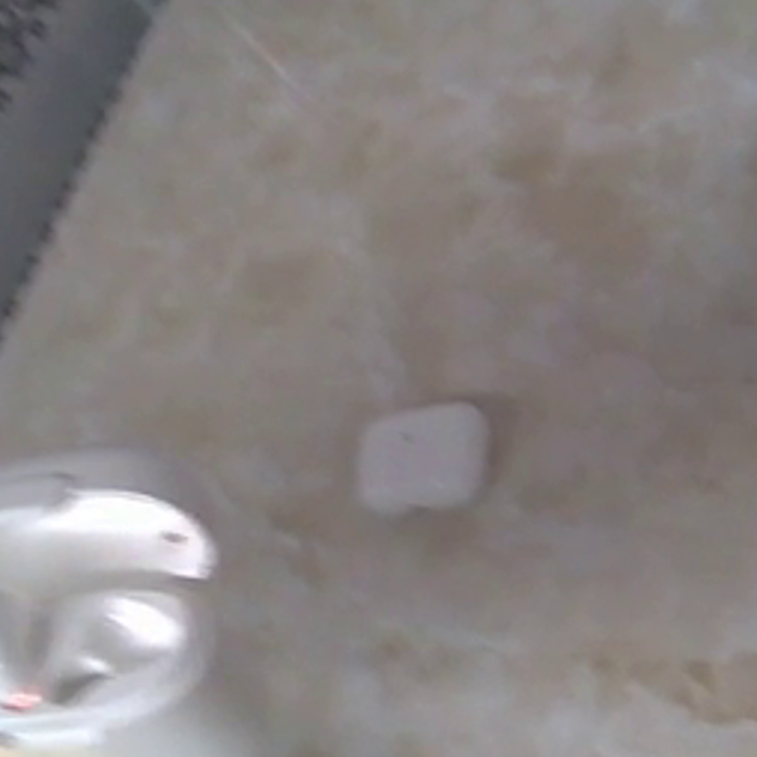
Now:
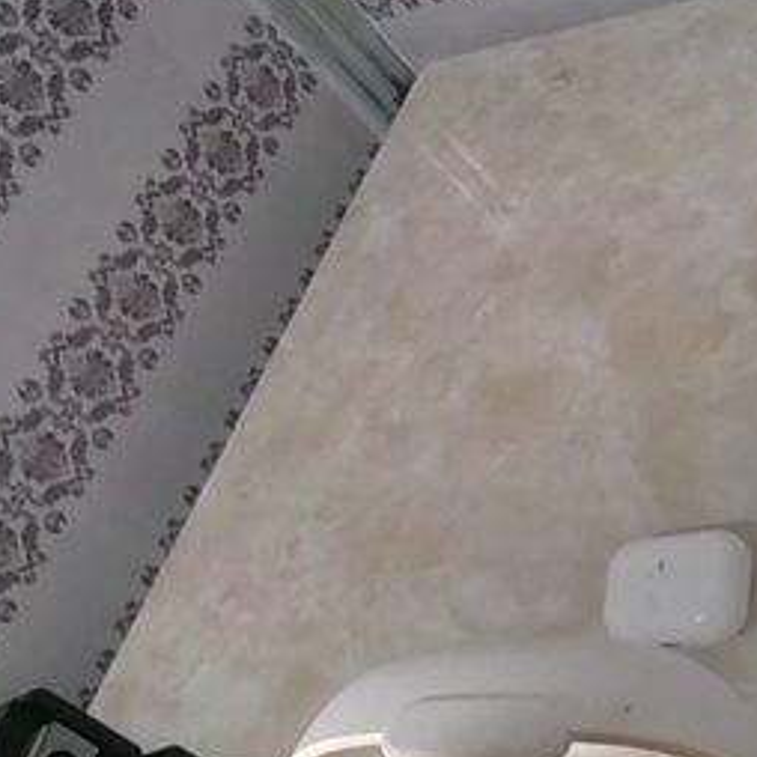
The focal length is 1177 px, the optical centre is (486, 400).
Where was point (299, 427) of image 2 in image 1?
[75, 317]
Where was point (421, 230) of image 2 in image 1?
[191, 116]
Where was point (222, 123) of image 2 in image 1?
out of view
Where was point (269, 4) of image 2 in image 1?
out of view
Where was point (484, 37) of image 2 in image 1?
out of view
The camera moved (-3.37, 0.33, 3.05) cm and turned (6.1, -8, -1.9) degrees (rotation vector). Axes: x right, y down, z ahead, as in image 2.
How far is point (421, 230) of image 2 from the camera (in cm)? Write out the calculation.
In image 1: (191, 116)
Lens distortion: small
Without the rotation = (191, 116) rotated by (-6.1, 8, 1.9) degrees = (372, 245)
Disparity in x = 372 − 421 = -49 px
Pixels from centre = 372 − 486 = -114 px
Depth = (focal length × move right − pixels from centre × move ahead) / disparity = (1177 × (-3.37) − (-114) × 3.05) / (-49) = (-3966.49 − (-347.7)) / (-49) = -3618.79 / (-49) = 73.9 cm
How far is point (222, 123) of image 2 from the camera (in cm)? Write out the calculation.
In image 1: out of view, so can't triangulate
Estimated depth ≈ 80.0 cm
